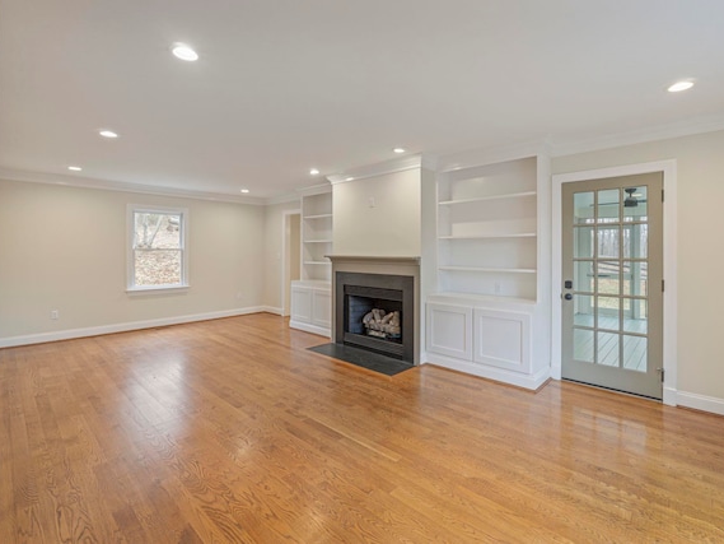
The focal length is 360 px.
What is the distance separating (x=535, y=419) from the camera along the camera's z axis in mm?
2990

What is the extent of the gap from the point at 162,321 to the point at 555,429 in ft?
21.2

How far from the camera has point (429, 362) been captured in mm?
4498

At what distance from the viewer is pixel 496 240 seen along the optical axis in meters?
4.33

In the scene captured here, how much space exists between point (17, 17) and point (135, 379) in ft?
10.9

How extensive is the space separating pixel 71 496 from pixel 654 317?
15.1 feet

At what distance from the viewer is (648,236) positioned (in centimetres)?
330

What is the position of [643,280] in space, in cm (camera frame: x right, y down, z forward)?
(265, 8, 336)

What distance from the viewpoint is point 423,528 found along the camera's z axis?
1837 mm

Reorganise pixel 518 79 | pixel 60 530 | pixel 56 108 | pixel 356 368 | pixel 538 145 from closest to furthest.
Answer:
pixel 60 530 → pixel 518 79 → pixel 56 108 → pixel 538 145 → pixel 356 368

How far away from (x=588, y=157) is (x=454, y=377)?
268cm

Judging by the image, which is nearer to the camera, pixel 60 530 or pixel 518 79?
pixel 60 530

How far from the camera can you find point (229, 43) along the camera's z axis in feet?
6.70

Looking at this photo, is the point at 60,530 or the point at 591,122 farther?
the point at 591,122

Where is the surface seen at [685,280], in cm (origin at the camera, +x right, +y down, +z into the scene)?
(287, 8, 314)

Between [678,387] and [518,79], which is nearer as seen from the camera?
[518,79]

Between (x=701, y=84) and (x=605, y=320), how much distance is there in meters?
2.11

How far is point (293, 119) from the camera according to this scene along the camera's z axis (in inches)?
125

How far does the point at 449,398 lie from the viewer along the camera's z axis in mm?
3458

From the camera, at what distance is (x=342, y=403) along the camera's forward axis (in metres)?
3.36

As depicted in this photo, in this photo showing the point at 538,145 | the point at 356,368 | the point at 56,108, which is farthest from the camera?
the point at 356,368

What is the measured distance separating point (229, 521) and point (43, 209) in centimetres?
585

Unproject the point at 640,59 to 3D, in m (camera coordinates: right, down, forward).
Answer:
(1.66, -1.27, 2.12)
